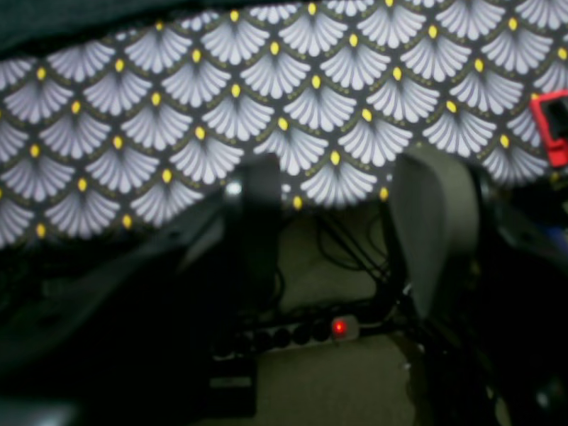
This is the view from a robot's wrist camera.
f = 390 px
what depth is the point at (54, 49) at
Give it in inches. approx. 8.2 inches
What's the camera depth reading for the point at (347, 86)? Give it in inches. approx. 6.8 inches
Range to the point at (396, 13)? Give it in inches. approx. 6.8 inches
In this photo, does the point at (516, 33) lie less than 11 inches from the point the shot was taken from? Write 1 for yes and 0 for no. 1
What is the depth value of the point at (123, 7)? Give it in inches. approx. 7.9 inches
the camera and the point at (118, 124) more than 10 inches apart? Write 1 for yes and 0 for no. 0
